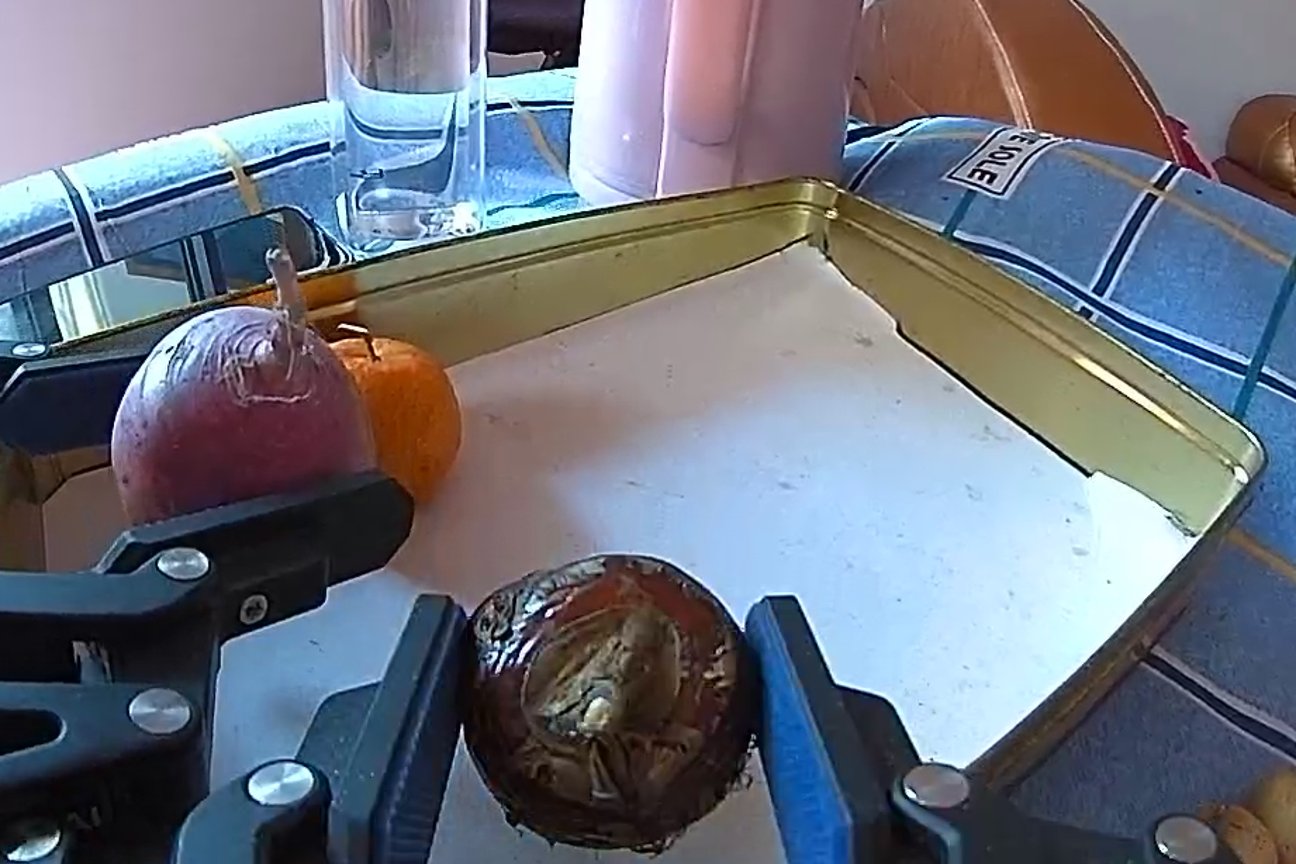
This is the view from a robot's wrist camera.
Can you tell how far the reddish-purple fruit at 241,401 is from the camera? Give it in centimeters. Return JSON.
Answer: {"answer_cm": 13.0}
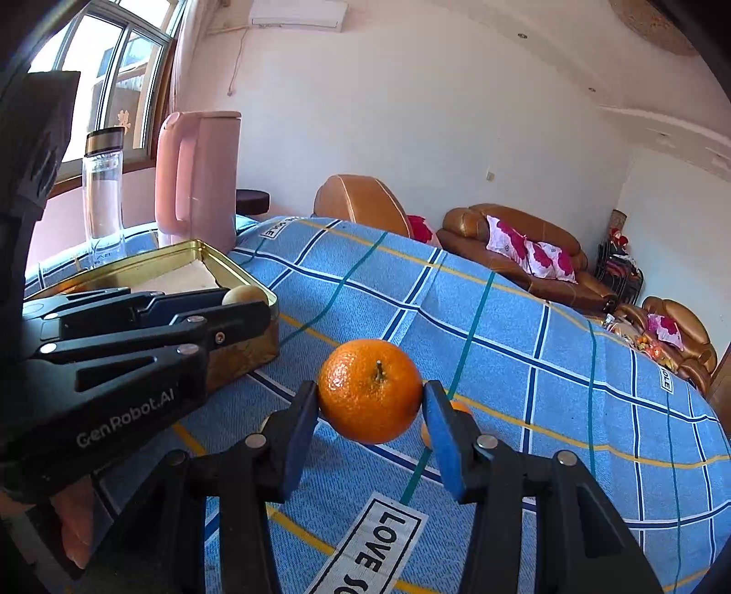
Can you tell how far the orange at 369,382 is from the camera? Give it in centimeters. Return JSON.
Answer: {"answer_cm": 10.6}
